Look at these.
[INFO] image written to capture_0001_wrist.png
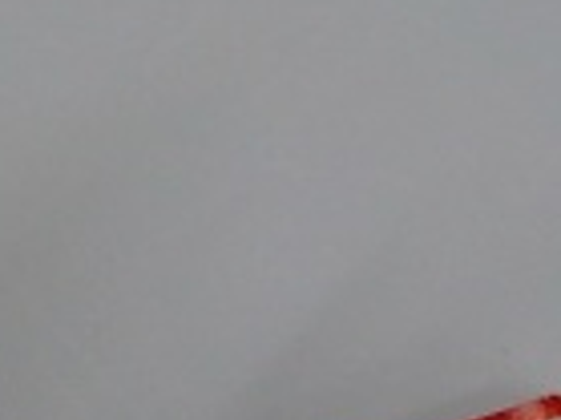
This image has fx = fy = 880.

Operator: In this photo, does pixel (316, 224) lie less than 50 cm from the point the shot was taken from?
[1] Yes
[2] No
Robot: 1
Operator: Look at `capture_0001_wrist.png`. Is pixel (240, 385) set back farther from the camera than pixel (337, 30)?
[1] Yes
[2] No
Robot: 2
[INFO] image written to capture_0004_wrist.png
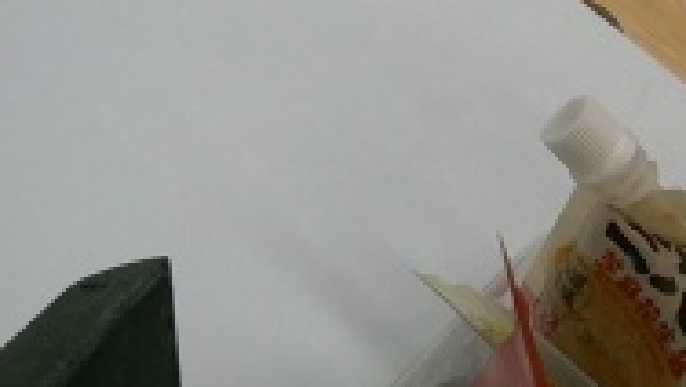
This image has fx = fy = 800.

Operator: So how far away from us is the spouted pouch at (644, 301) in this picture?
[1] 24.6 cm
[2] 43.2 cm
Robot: 1
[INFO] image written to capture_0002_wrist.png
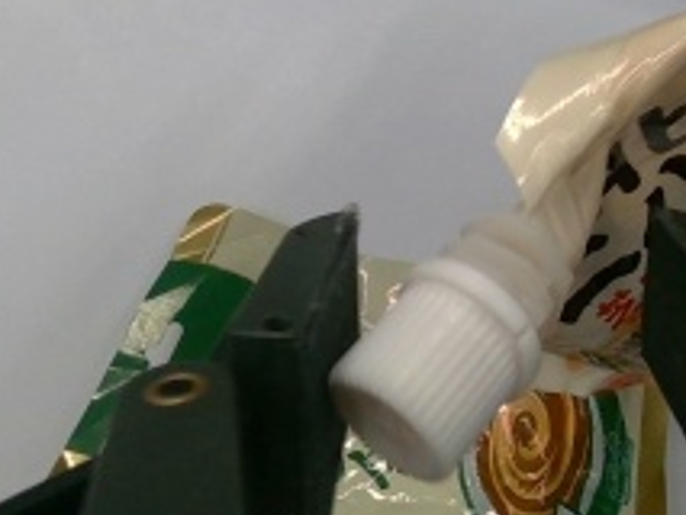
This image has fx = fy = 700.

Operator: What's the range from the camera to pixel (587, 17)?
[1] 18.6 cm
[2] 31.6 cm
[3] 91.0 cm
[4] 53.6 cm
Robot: 2
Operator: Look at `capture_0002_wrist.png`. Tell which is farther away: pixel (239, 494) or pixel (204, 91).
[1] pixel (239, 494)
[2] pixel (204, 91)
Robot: 2
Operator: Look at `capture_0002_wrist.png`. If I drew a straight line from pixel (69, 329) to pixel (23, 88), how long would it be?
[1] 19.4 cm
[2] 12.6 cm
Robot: 2
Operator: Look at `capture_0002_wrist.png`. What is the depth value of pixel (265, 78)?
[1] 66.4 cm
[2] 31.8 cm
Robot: 2
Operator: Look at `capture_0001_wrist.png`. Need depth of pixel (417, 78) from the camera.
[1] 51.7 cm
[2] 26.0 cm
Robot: 2
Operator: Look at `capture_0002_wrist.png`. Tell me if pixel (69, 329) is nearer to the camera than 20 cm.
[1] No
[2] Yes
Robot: 1
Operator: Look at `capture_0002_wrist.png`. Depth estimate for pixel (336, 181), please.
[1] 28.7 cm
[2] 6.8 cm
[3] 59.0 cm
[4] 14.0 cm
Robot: 1
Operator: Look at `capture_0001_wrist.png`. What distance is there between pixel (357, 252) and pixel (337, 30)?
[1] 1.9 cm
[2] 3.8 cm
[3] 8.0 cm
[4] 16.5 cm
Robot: 3
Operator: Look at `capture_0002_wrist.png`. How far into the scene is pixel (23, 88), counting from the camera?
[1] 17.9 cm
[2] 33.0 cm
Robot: 2
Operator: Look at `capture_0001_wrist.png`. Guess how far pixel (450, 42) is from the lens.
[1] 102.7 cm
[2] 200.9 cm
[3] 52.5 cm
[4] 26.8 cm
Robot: 4
